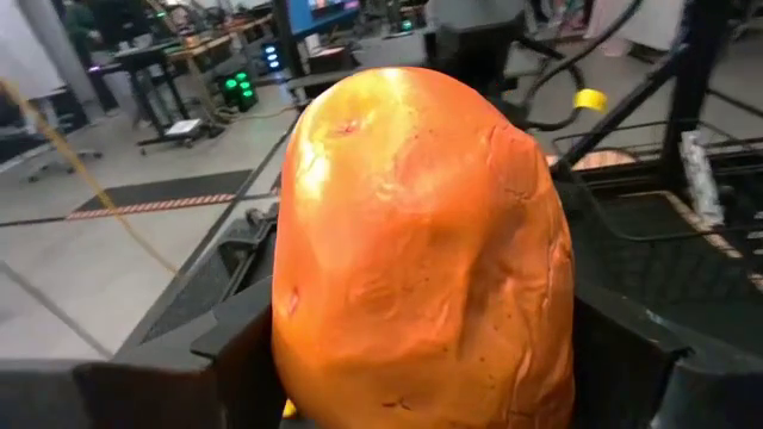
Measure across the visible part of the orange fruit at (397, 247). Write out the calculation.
True span ≈ 6.0 cm
Opposite edges: (275, 247), (571, 247)
Apparent span = 571 - 275 = 296 px
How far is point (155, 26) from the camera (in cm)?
388.9
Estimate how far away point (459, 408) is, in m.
0.064
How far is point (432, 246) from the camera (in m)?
0.065
